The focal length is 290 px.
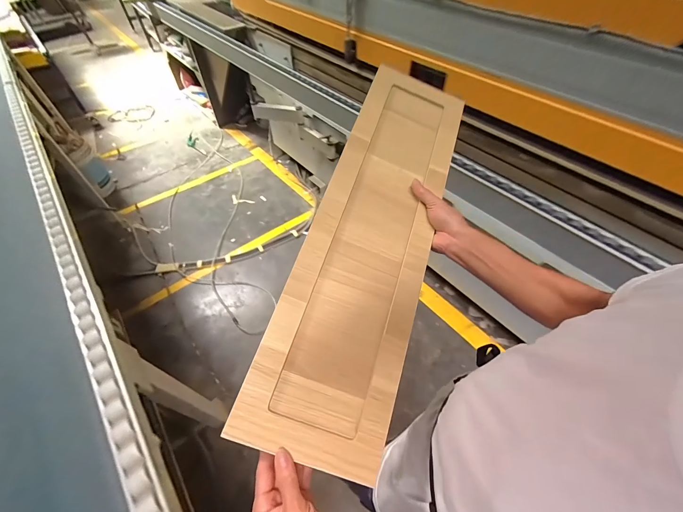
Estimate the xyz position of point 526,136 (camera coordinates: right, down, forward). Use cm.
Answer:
(55.5, -35.9, 87.5)

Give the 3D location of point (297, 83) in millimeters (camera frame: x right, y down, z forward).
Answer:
(-191, -754, 1275)

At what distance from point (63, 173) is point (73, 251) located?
1332 millimetres

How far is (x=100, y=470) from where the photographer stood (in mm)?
502

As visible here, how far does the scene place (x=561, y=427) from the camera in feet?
0.690

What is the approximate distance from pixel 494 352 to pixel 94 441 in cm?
74.1

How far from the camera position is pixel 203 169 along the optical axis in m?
2.417

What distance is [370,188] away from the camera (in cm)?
50.1

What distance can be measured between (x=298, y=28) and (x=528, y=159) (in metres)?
1.275

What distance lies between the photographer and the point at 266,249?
177.0 cm

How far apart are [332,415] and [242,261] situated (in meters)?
1.486

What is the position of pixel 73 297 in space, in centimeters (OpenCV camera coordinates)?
(-53.7, 8.4, 58.5)

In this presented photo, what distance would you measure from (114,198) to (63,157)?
25.21 inches

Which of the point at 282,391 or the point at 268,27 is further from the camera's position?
the point at 268,27

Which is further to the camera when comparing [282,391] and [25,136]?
[25,136]

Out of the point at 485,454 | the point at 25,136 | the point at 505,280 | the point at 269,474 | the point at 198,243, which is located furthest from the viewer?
the point at 198,243

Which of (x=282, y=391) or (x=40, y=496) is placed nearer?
(x=282, y=391)

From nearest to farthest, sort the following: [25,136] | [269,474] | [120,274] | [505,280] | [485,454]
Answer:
[485,454], [269,474], [505,280], [25,136], [120,274]

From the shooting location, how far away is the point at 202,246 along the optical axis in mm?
1955

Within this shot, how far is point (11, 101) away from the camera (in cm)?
112.6

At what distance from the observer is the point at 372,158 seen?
516 millimetres

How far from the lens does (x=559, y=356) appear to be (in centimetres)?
26.7

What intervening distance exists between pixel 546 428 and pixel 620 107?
0.839 meters
